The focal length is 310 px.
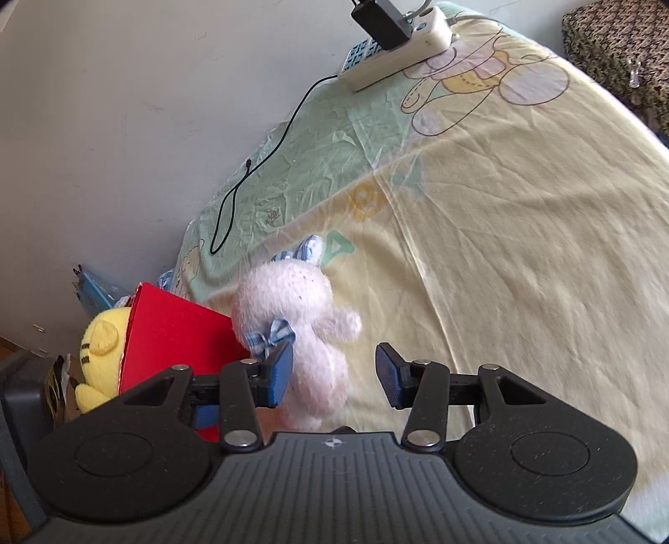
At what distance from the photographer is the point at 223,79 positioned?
0.47 metres

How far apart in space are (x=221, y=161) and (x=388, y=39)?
17.77 inches

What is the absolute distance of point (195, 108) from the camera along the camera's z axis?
0.50 metres

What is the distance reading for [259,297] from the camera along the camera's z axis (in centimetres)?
20.4

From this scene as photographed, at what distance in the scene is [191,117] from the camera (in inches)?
20.44

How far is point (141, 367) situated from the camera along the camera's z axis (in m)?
0.21

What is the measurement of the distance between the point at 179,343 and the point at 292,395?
130 mm

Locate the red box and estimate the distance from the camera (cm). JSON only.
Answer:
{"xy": [175, 334], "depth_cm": 25.5}

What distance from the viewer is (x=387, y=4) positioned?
0.841 ft

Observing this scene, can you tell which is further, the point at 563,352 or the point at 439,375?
the point at 563,352

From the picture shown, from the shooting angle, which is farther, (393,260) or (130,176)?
(130,176)

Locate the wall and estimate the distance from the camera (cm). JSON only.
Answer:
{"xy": [125, 104], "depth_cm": 45.7}

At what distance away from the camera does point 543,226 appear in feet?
0.50

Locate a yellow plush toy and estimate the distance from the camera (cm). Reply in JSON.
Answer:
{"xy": [100, 351], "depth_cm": 19.4}

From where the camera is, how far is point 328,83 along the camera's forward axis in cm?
46.4

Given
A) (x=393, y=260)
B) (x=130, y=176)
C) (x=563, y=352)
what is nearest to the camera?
(x=563, y=352)

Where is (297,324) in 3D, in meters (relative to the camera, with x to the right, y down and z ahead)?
(-0.025, 0.038, 0.206)

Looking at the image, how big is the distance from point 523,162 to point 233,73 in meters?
0.51

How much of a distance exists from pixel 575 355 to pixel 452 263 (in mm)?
98

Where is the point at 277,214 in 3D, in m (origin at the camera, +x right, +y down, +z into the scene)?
(-0.075, -0.070, 0.396)
